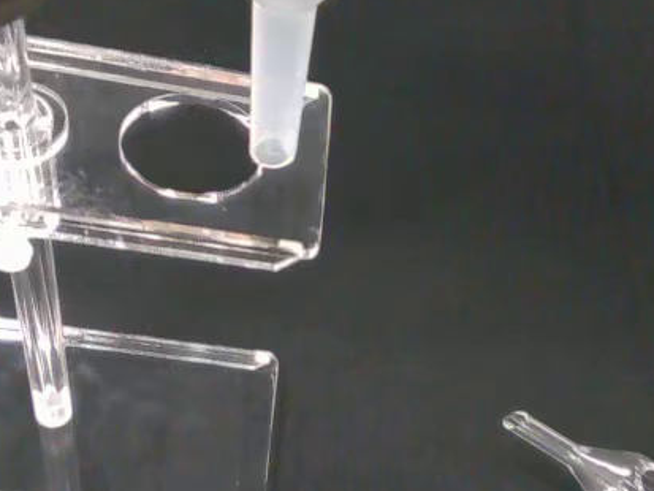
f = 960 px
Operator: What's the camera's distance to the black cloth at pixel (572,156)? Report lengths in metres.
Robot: around 0.616 metres
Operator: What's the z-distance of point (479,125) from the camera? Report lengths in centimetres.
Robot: around 62.1 centimetres
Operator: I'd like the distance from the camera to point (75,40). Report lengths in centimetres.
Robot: around 61.1 centimetres
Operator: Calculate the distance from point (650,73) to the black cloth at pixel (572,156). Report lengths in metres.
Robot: around 0.114 metres
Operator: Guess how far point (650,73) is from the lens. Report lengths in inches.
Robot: around 26.9 inches
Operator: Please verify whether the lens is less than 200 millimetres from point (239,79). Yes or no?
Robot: no
